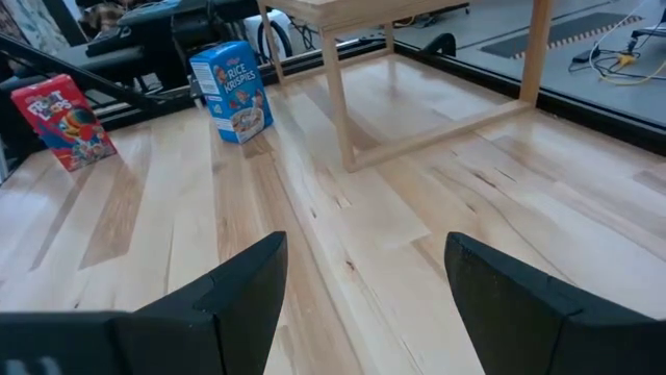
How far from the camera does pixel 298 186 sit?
0.374 meters

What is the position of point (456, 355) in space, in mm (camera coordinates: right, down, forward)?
(71, 97, 197)

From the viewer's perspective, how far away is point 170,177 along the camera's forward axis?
17.63 inches

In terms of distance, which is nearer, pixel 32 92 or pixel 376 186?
pixel 376 186

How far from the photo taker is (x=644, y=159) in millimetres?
307

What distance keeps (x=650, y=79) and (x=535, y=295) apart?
132.23 inches

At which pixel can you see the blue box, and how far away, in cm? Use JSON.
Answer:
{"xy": [234, 93], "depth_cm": 45.8}

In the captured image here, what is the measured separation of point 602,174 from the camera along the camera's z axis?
301 millimetres

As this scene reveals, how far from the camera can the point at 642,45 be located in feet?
9.590

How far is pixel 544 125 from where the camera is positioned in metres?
0.386

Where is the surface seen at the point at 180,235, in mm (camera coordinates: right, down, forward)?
(-157, 46, 340)

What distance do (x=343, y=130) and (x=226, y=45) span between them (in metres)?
0.232

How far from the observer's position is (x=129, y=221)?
379mm

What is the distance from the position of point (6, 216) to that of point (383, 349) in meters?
0.520

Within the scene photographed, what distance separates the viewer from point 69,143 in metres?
0.503

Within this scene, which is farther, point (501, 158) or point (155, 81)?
point (155, 81)

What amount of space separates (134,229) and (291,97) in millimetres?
360
